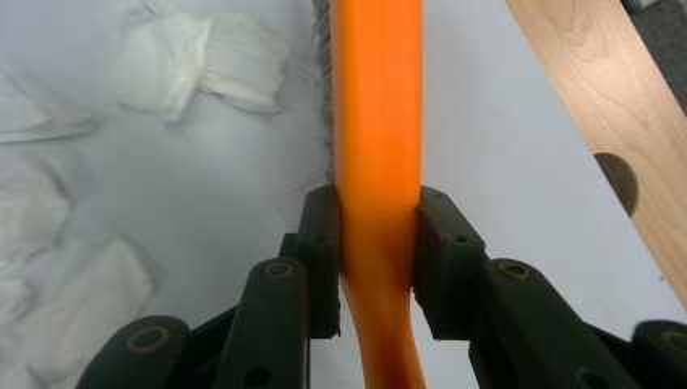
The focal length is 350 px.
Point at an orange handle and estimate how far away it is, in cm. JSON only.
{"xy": [375, 25], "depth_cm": 8.3}
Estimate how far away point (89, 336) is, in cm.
14.9
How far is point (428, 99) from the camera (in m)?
0.18
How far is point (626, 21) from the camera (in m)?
0.24
